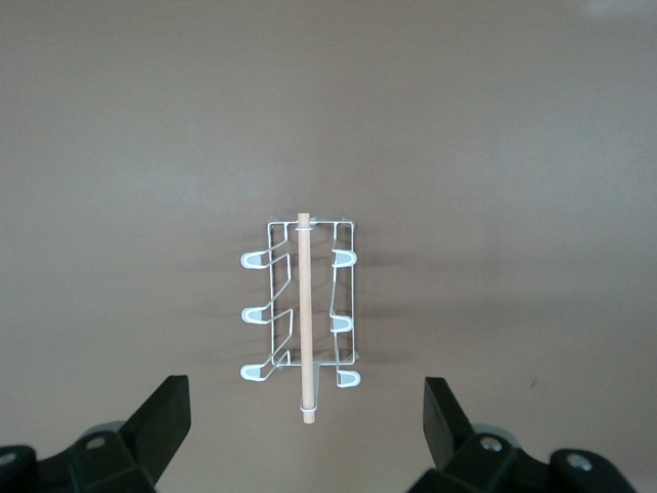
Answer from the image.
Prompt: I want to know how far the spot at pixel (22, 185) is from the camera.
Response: 62.3 cm

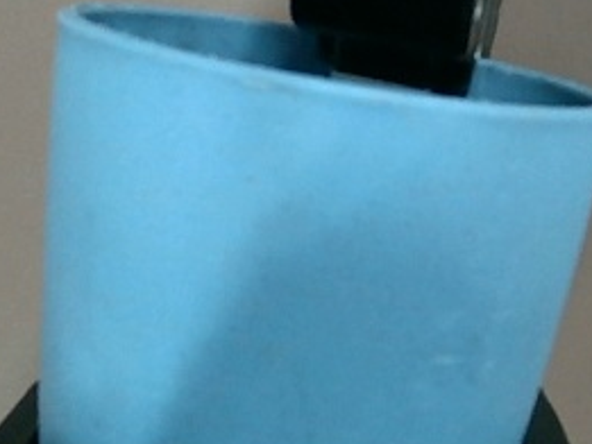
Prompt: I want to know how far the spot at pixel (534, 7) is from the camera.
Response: 49.6 cm

